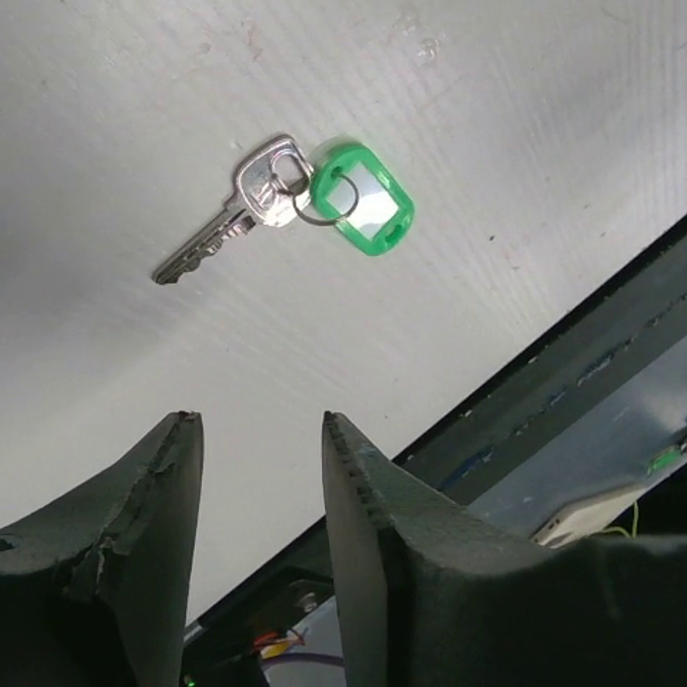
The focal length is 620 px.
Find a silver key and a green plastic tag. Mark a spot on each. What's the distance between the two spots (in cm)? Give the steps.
Silver key: pixel (261, 201), depth ≈ 17.3 cm
Green plastic tag: pixel (374, 228), depth ≈ 19.7 cm
Gap across the image ≈ 3.6 cm
Depth gap = 19.7 - 17.3 = 2.4 cm
Straight-line distance = √(gap across the image² + depth gap²) = √(3.6² + 2.4²) = 4.3 cm
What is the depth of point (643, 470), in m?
0.645
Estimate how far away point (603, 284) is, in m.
0.323
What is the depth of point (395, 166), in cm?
18.7
